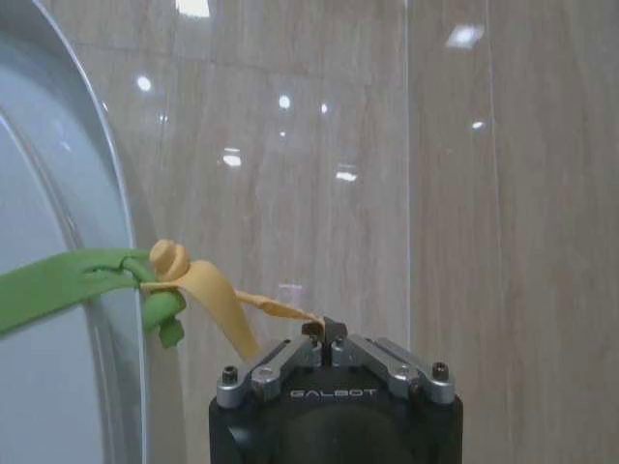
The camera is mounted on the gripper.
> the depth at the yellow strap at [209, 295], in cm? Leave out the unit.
15.1
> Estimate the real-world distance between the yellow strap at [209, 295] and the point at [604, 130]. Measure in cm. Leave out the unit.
31.0
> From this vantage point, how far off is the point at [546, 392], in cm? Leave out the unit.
28.0
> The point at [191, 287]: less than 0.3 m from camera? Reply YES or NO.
YES.
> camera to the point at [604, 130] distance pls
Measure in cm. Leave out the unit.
24.8
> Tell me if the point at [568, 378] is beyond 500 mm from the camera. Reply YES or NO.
NO.
